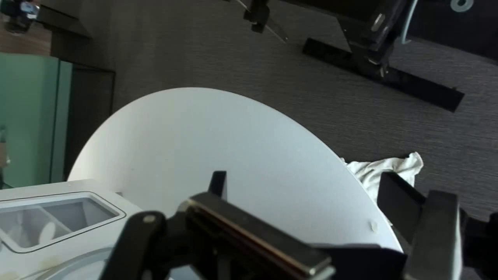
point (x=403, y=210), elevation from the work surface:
36.9 cm
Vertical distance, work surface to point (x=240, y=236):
44.2 cm
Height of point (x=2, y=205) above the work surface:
26.2 cm
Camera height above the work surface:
52.0 cm
